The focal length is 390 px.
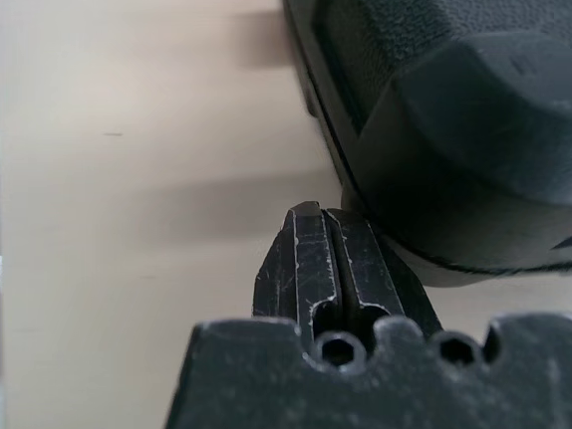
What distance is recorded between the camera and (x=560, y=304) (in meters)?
0.111

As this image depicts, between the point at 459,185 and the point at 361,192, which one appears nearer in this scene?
the point at 459,185

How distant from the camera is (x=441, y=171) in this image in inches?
2.43

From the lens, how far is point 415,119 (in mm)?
63

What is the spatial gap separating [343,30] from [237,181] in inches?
2.21

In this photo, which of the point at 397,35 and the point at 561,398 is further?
the point at 397,35

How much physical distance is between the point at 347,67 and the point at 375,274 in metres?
0.049

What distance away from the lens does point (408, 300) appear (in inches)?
2.51

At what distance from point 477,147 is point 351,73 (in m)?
0.040

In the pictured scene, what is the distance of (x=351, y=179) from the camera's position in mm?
88

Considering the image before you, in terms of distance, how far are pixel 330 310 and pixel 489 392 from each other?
0.025m

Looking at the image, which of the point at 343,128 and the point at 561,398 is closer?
the point at 561,398

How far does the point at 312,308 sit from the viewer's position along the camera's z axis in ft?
0.202

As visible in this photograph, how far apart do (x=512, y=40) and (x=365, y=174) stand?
0.034 meters

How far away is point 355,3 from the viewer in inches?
3.13

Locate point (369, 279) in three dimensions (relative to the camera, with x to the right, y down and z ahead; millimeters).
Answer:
(14, 11, 67)

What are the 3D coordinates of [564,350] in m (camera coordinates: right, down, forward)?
(0.034, 0.016, 0.047)

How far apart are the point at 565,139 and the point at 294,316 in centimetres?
4.6

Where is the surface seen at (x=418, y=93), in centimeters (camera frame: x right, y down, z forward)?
(2.1, -2.0, 6.3)

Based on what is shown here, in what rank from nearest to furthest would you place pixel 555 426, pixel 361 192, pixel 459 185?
pixel 555 426, pixel 459 185, pixel 361 192

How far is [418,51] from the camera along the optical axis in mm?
67

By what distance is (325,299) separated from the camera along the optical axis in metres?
0.063

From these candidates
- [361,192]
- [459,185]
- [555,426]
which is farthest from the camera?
[361,192]
